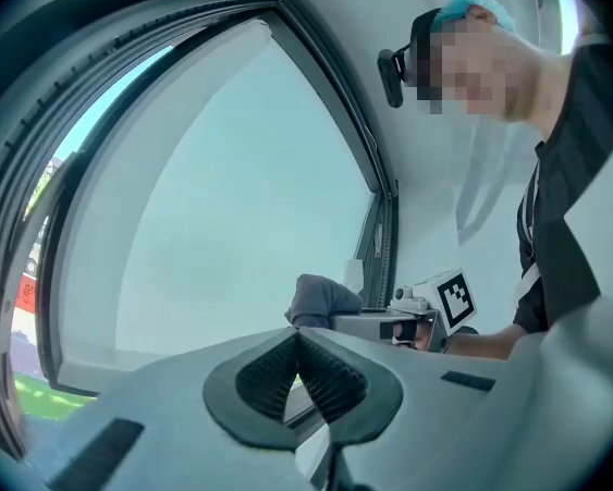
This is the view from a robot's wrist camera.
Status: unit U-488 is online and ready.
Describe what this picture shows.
A person with a device strapped to their head is holding a gripper with a grey item beside a large window, seen past another gripper's dark jaws.
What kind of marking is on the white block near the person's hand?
A black-and-white square marker pattern
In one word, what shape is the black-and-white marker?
Square
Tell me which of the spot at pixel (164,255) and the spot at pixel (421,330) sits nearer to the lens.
The spot at pixel (421,330)
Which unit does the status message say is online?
The unit that is online is U-488.
